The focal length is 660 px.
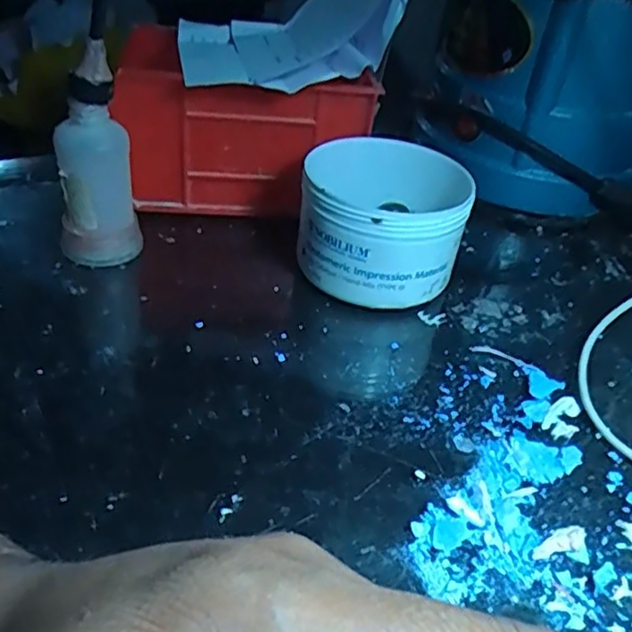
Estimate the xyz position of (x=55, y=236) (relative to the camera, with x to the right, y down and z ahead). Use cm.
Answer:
(-14.9, -4.6, 37.8)

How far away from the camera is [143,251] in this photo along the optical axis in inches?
14.90

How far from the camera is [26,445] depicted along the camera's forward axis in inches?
10.44

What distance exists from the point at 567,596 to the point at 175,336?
0.675ft

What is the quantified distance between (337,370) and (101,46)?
193 mm

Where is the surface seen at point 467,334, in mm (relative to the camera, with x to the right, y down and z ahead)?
(81, 10, 354)

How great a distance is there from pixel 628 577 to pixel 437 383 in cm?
11.3

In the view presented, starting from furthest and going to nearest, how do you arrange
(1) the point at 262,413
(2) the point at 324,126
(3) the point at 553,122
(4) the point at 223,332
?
(3) the point at 553,122, (2) the point at 324,126, (4) the point at 223,332, (1) the point at 262,413

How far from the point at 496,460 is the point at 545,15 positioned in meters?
0.269

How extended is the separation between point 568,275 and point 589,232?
0.057 m

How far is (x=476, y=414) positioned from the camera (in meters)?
0.306

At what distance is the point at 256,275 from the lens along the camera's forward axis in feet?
1.236

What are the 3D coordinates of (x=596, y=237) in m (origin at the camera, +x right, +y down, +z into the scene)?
(0.189, -0.053, 0.444)

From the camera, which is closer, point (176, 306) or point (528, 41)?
point (176, 306)

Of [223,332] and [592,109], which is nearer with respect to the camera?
[223,332]

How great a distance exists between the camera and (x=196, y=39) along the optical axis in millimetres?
405

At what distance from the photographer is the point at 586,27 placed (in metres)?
0.391

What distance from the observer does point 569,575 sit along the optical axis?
0.244 meters

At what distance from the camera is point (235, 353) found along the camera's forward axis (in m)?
0.322

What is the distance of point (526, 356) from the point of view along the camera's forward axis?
346 millimetres

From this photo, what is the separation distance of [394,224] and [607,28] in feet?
0.638

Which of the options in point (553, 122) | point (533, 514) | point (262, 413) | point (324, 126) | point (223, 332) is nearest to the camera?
point (533, 514)

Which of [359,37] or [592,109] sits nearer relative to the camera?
[359,37]
